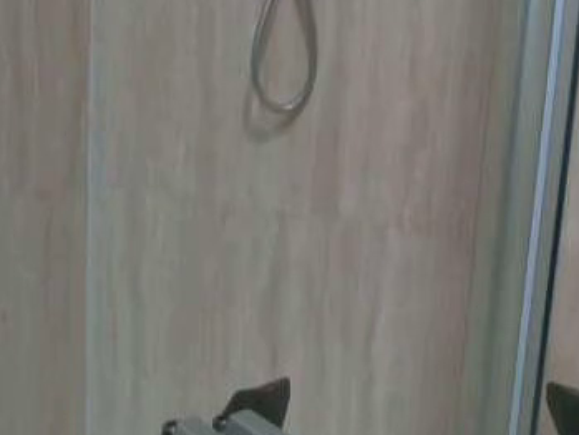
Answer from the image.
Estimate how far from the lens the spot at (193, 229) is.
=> 1.126m
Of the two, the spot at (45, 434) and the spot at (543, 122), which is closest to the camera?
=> the spot at (543, 122)
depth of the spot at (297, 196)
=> 1.070m
